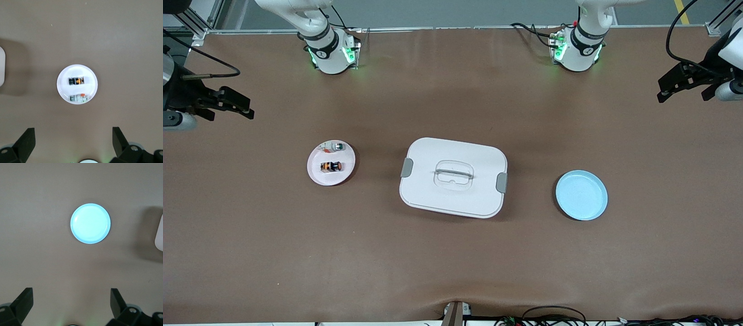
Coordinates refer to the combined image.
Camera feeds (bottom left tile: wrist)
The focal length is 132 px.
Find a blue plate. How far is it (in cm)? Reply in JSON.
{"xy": [90, 223], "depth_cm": 62.4}
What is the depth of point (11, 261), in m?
0.675
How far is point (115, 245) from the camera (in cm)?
64.0
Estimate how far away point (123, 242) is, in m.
0.636
